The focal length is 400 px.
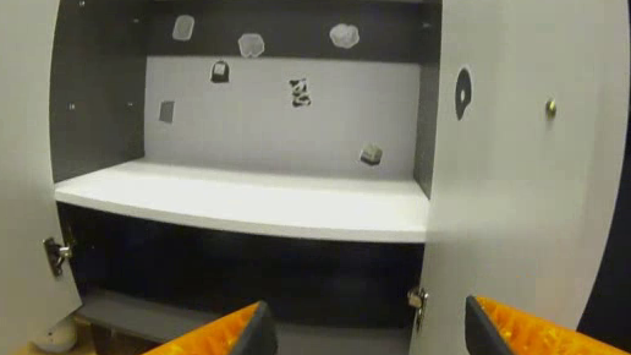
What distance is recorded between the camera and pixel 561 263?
0.463 feet

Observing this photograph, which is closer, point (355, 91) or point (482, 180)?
point (482, 180)

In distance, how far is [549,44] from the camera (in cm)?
14.9

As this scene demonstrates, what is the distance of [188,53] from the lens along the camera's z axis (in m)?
0.625

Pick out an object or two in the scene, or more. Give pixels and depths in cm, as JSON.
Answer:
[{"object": "shoe cabinet", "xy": [262, 205], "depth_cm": 47.2}]

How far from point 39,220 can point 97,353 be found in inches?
11.04

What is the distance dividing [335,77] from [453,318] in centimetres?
46.7

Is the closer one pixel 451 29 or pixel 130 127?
pixel 451 29

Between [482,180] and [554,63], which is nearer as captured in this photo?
[554,63]

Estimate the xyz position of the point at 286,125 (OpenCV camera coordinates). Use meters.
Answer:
(-0.049, -0.098, 0.643)

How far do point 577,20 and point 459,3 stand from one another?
184 mm

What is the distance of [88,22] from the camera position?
1.493ft

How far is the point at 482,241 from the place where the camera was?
0.769 ft

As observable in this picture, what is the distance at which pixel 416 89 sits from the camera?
60.7 centimetres

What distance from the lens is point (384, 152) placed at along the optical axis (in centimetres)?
63.8

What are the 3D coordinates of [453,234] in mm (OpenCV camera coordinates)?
(110, 55, 298)

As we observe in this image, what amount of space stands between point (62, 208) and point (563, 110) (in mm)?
560

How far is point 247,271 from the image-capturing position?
639 millimetres
